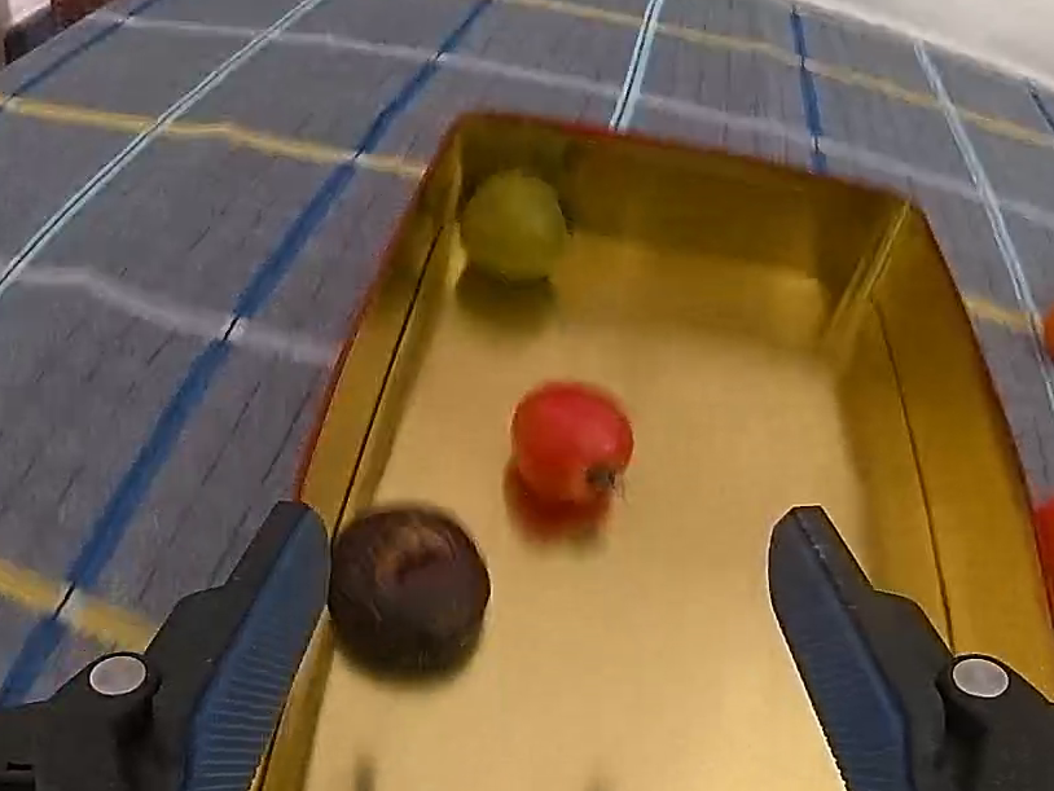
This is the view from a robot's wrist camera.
<question>Compared to 4.3 cm, is the red fruit at pixel (574, 443) wider?</question>
<answer>no</answer>
<question>Can the hand, opened 6.5 cm, get around the green fruit at pixel (515, 232)?</question>
<answer>yes</answer>
<question>Next: the green fruit at pixel (515, 232) or the dark brown fruit at pixel (408, 594), which is closer to the camera?</question>
<answer>dark brown fruit</answer>
